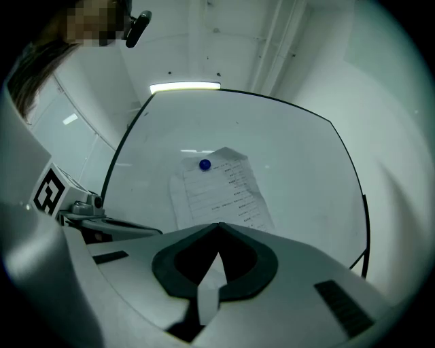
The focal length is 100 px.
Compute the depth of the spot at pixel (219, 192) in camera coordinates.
0.242 m
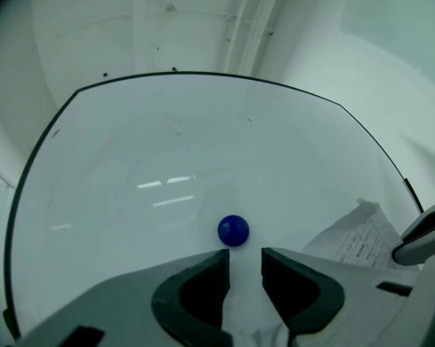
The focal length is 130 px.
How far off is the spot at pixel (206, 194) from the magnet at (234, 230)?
0.049 m
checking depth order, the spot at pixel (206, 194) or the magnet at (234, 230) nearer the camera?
the magnet at (234, 230)
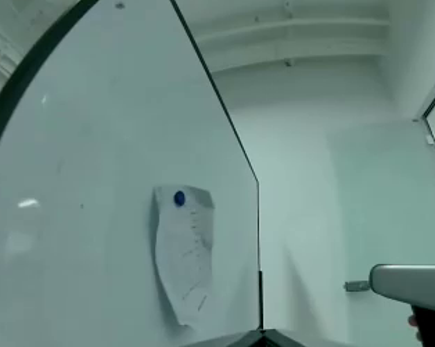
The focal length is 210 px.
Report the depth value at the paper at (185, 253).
0.404 m
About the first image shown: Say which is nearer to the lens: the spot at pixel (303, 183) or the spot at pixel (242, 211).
the spot at pixel (242, 211)
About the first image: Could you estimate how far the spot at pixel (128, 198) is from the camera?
0.217 m
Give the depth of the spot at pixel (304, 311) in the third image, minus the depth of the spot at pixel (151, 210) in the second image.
1.099 m
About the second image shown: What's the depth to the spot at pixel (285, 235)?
0.118 m
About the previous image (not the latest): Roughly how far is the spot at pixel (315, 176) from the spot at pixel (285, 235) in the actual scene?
0.119 m
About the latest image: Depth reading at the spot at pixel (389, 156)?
1.436 m
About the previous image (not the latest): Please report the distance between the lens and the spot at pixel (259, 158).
0.180 m
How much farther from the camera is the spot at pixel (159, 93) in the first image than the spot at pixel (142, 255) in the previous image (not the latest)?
0.317 m
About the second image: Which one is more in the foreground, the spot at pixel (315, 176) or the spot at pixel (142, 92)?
the spot at pixel (315, 176)
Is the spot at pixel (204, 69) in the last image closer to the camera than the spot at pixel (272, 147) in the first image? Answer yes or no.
no
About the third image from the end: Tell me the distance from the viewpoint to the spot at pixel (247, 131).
0.335 m
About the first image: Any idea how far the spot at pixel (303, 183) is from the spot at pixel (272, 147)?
0.155 m
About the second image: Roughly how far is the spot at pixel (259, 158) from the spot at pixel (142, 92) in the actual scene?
0.284 m
